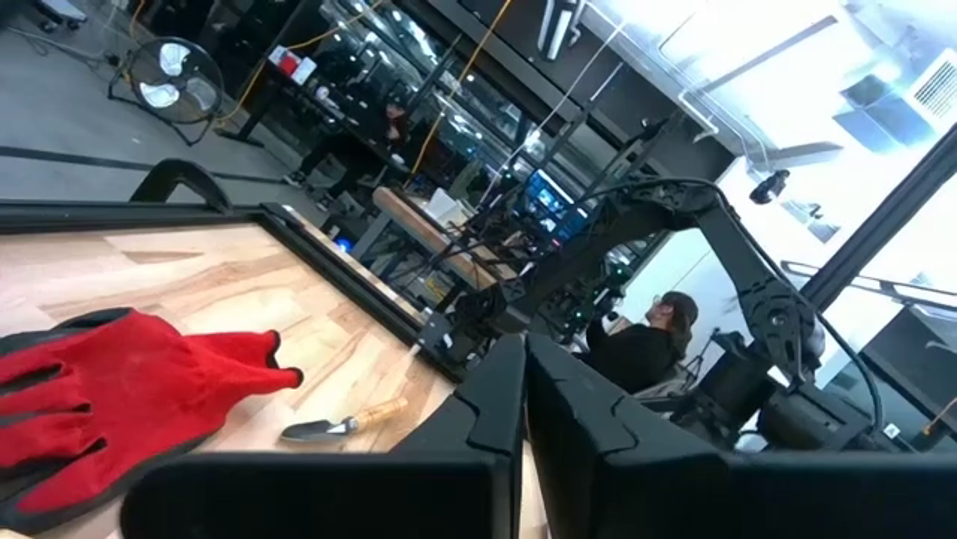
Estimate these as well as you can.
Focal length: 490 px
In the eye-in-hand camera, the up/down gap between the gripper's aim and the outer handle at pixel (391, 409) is 25 cm down.
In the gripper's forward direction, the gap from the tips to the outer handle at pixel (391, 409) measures 34 cm.
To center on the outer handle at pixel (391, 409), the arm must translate left.
